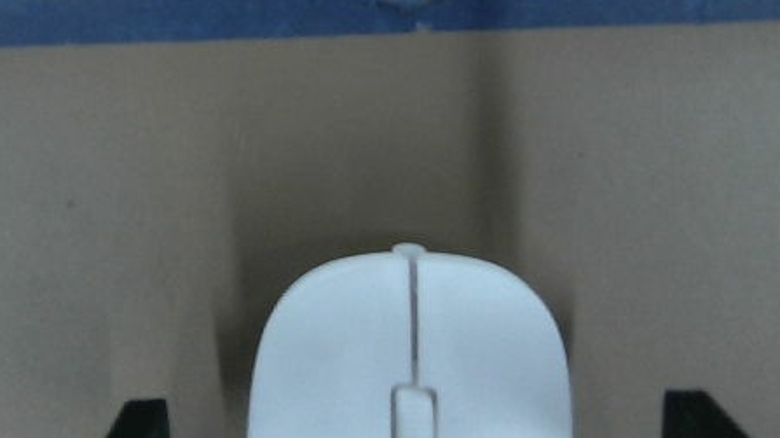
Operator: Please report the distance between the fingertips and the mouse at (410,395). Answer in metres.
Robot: 0.023 m.
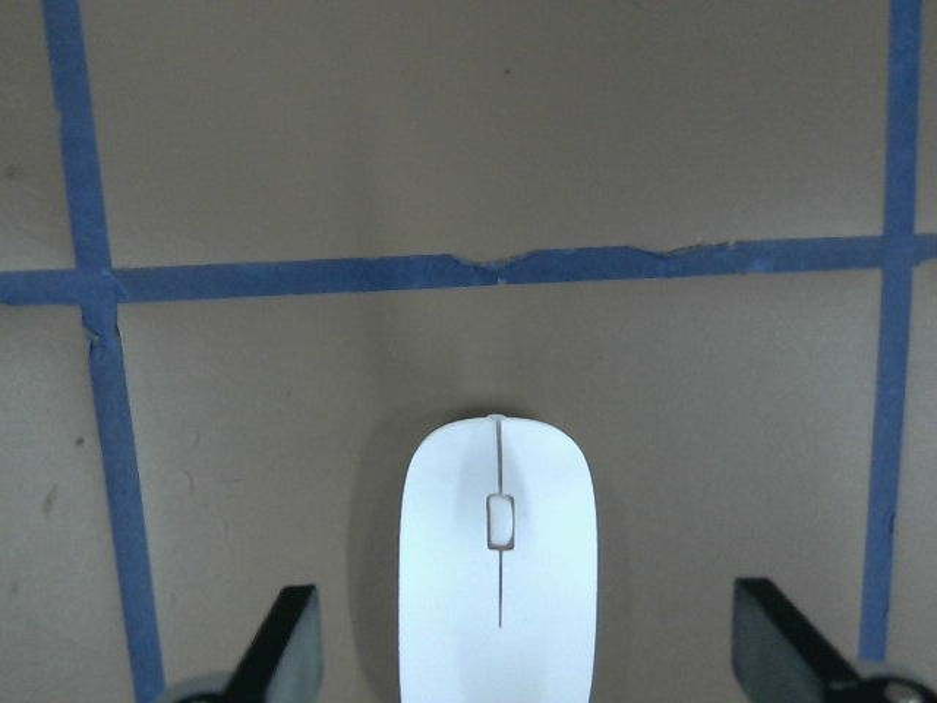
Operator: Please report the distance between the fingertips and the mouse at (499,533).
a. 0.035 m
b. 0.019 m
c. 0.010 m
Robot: a.
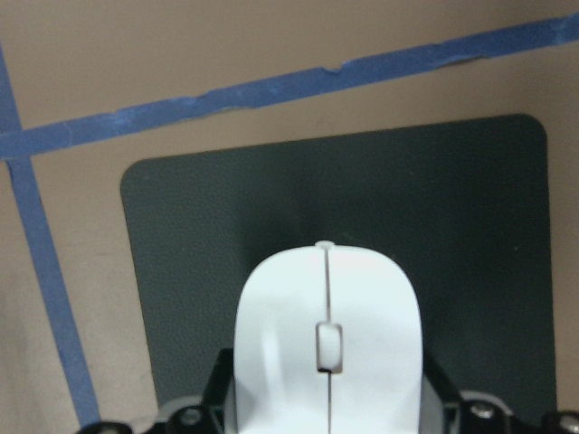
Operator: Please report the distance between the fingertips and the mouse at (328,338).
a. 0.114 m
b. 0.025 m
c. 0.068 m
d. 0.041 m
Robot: d.
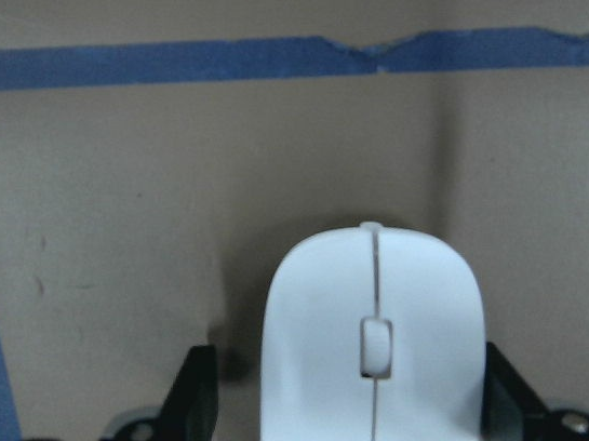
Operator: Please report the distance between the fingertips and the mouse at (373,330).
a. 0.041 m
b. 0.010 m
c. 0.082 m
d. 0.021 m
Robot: a.
